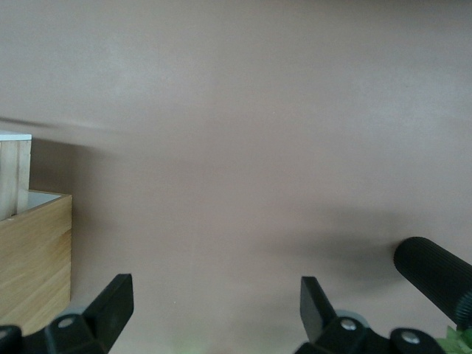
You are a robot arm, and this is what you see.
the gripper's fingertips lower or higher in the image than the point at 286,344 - higher
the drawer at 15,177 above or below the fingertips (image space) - above
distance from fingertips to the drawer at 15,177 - 17.6 in
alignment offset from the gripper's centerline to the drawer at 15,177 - left 13.3 in, up 1.1 in
